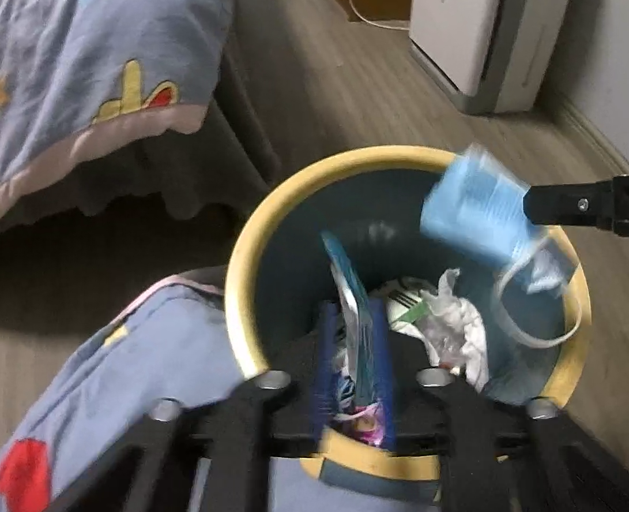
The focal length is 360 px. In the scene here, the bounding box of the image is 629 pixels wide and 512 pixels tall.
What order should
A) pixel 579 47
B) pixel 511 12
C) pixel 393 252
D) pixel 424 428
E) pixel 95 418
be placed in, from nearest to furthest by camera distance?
1. pixel 424 428
2. pixel 95 418
3. pixel 393 252
4. pixel 511 12
5. pixel 579 47

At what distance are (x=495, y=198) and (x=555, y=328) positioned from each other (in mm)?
137

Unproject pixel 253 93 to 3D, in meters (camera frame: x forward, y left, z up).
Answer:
(0.819, 0.163, 0.404)

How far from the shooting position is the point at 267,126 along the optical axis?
740 millimetres

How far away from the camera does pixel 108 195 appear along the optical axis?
41.7 cm

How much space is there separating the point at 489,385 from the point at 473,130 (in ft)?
2.006

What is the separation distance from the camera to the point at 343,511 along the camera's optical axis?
0.564 feet

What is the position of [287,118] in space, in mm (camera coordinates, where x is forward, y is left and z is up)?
(752, 66, 306)

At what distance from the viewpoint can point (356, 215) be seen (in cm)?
32.6

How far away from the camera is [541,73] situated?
652mm

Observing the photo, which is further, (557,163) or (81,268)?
(557,163)

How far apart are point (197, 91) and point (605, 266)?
2.270 ft

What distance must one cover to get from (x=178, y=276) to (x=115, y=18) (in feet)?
0.702

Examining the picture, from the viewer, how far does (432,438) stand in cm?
6.3

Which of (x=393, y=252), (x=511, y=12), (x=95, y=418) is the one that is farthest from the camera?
(x=511, y=12)

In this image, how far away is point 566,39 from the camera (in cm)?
58.5

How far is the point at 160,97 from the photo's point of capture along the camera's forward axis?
0.688 ft

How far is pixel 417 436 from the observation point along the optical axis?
0.063m

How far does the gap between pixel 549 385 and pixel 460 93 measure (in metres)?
0.752

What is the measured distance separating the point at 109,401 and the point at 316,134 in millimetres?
637

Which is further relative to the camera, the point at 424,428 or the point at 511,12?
the point at 511,12

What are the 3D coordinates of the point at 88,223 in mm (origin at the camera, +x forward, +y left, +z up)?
(611, 460, 54)

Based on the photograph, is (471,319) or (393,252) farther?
(393,252)
